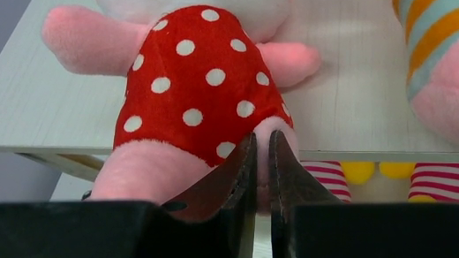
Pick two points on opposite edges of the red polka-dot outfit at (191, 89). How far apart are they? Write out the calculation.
Actual span ≈ 7.0 cm
Edge pixels: (115, 128), (261, 55)
Span in the image = sqrt((261 - 115)^2 + (128 - 55)^2) = 163 px
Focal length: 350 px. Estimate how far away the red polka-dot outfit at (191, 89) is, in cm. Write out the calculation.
Depth = focal length * actual span / span in the image = 350 * 7.0 / 163 = 15.0 cm
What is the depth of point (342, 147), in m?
0.18
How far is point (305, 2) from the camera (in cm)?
23.3
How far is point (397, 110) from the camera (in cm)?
17.9
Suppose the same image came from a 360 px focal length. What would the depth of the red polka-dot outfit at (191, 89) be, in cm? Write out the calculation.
Depth = focal length * actual span / span in the image = 360 * 7.0 / 163 = 15.5 cm
